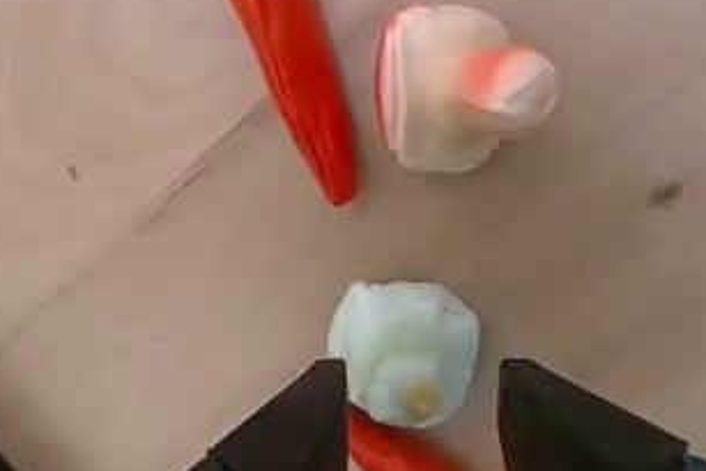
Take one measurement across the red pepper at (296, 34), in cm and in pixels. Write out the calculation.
Physical size ≈ 1.3 cm
Opposite edges: (255, 52), (323, 23)
Size in pixels = √((323 − 255)² + (52 − 23)²) = 74 px
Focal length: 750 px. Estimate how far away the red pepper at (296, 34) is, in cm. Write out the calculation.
Depth = focal length × physical size / size in pixels = 750 × 1.3 / 74 = 13.2 cm
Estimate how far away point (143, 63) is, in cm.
14.2
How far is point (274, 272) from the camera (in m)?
0.148
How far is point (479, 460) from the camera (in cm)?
15.1
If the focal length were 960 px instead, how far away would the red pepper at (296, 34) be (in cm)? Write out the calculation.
Depth = focal length × physical size / size in pixels = 960 × 1.3 / 74 = 16.9 cm
